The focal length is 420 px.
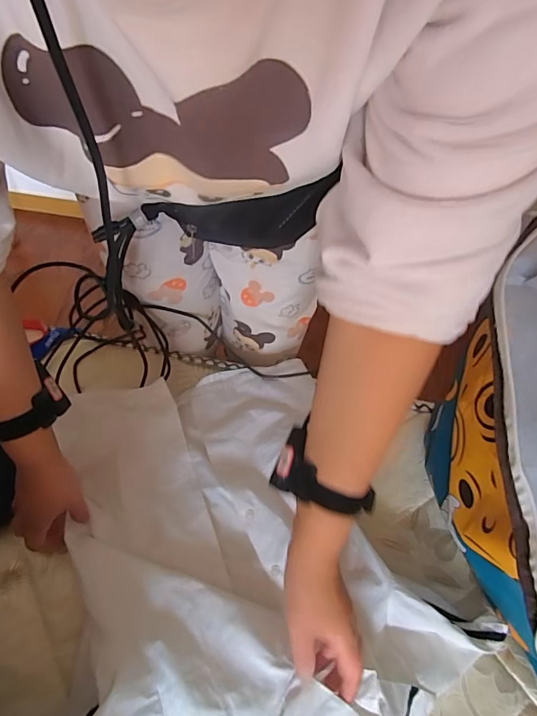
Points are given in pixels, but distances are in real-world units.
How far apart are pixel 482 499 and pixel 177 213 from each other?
1.425 ft

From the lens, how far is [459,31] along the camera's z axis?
0.181 metres

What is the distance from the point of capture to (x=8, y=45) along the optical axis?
0.210 m

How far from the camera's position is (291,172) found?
11.11 inches

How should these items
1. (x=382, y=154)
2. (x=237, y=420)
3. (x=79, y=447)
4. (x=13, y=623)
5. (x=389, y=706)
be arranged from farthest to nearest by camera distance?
(x=237, y=420), (x=79, y=447), (x=13, y=623), (x=389, y=706), (x=382, y=154)

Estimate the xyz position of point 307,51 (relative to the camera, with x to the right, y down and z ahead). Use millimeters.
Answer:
(15, -134, 197)

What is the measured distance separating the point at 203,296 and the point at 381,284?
1.416 feet

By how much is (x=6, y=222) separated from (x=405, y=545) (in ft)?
1.827

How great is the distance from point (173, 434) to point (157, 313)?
18.2 cm

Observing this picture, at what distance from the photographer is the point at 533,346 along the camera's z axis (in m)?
0.295

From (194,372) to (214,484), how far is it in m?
0.193

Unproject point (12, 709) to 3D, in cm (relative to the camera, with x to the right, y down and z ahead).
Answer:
(-26.3, 36.0, 38.9)

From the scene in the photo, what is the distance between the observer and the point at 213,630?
0.426 meters

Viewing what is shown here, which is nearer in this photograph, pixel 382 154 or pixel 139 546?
pixel 382 154

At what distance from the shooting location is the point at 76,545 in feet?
1.570

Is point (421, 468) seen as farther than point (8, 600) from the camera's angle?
Yes

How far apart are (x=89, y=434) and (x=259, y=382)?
0.262 meters

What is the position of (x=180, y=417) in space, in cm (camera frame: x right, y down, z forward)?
(-13.0, 8.7, 60.0)

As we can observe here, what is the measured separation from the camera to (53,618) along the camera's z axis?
0.449 meters

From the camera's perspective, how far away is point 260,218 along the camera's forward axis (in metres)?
0.472

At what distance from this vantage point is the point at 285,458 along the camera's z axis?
42.0cm

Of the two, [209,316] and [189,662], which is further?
[209,316]

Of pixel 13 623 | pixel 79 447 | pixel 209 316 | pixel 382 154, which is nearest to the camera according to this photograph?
pixel 382 154
